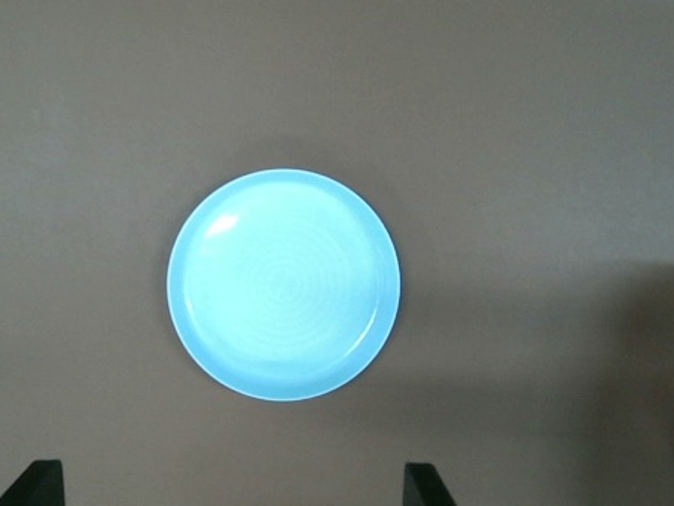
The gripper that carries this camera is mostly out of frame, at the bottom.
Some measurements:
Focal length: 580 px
1. does the gripper need to shift right to line up with the blue plate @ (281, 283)
yes
2. wrist view, how much up or down to line the jaws with the blue plate? (in centimetres) Answer in a sentence.
From the hand camera's perspective, the blue plate is offset from the gripper centerline by 3.0 cm up.
3. The blue plate is how far from the camera? (in centimetres) Answer in a sentence.
Measured from the camera, the blue plate is 47.3 cm away.
